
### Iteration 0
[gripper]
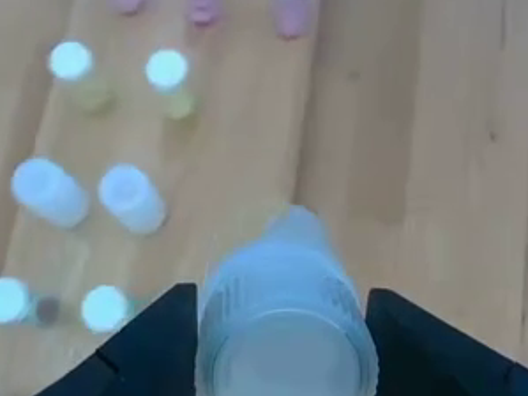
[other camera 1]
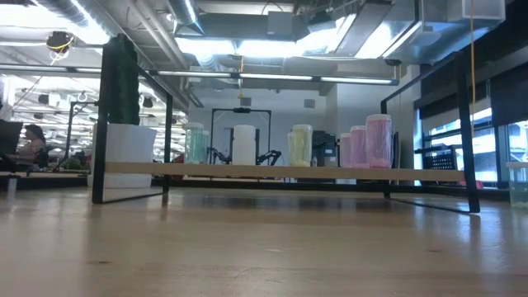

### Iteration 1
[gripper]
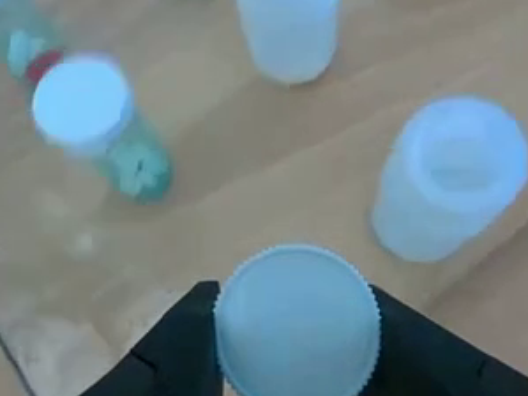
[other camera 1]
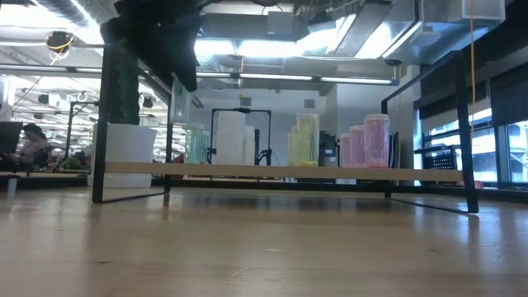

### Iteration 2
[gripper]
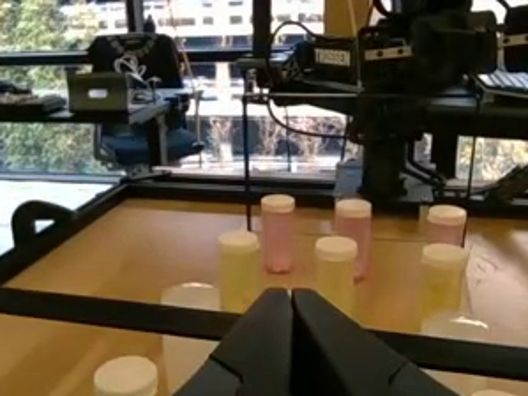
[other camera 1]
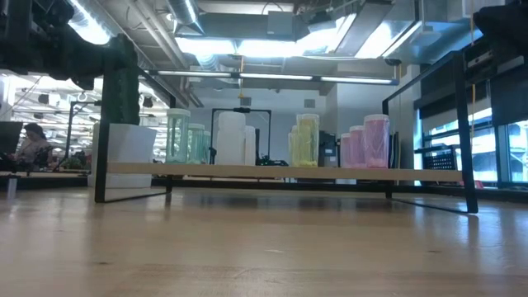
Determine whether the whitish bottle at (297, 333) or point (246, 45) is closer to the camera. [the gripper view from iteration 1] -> the whitish bottle at (297, 333)
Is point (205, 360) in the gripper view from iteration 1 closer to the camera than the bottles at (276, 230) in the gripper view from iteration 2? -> yes
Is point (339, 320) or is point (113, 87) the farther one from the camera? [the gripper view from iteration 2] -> point (113, 87)
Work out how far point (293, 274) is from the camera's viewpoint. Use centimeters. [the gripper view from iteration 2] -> about 47.5 cm
